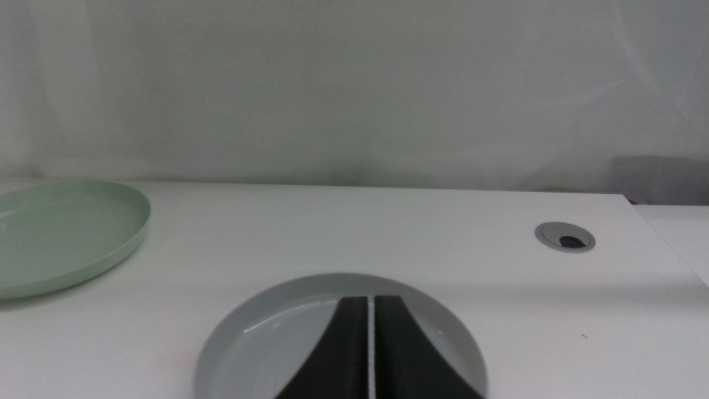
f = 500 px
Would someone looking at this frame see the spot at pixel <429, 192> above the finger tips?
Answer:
yes
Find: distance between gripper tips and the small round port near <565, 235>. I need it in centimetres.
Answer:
44.5
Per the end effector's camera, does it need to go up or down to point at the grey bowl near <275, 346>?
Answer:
down
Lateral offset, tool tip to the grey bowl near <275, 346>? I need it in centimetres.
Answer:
6.1 left
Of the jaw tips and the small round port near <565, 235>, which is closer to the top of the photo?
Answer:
the small round port near <565, 235>
